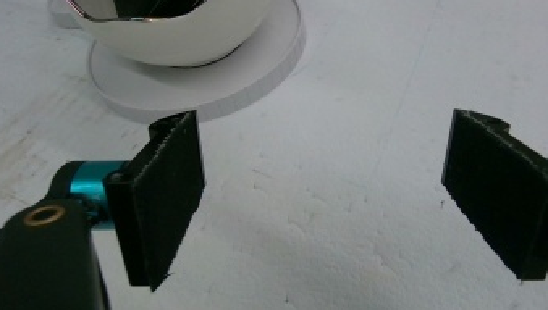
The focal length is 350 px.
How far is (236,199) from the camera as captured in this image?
0.198 meters

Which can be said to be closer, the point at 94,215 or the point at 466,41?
the point at 94,215

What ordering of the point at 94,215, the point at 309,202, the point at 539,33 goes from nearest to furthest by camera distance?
the point at 94,215 → the point at 309,202 → the point at 539,33

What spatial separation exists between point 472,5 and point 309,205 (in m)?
0.216

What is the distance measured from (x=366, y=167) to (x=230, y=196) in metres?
0.079

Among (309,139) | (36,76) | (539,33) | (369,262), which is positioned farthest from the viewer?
(36,76)

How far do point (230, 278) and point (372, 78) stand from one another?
0.157 meters

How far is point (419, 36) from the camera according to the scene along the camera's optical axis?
0.254m

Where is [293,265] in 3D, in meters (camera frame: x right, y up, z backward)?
(0.010, -0.054, -0.171)

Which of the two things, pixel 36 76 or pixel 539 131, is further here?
pixel 36 76

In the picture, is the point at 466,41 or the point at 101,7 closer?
the point at 101,7

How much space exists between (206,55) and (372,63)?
0.376 feet

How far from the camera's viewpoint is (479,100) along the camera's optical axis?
0.695ft

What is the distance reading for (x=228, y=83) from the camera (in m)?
0.235

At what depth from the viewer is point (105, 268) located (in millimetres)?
186

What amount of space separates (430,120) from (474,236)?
2.96 inches

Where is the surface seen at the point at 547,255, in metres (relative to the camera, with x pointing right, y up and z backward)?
(0.061, -0.023, -0.075)

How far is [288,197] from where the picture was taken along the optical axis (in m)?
0.193

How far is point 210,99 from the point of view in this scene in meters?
0.228

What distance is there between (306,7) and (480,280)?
9.51 inches

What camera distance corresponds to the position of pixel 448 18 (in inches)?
10.30

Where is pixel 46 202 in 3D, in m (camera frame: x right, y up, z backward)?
(-0.048, -0.010, -0.076)

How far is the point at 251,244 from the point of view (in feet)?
0.594
